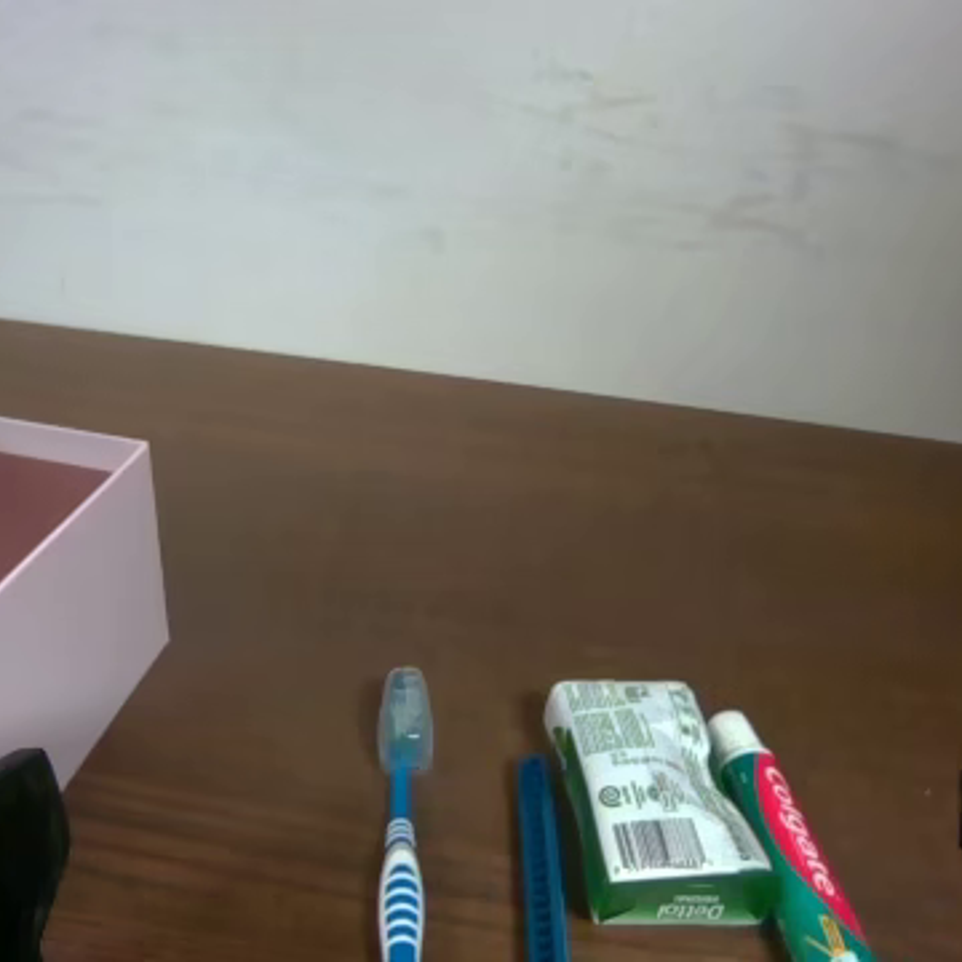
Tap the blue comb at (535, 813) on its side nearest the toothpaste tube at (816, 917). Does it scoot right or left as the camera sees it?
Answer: left
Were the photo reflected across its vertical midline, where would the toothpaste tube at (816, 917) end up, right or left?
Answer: left
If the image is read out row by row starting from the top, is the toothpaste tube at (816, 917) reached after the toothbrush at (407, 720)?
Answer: yes
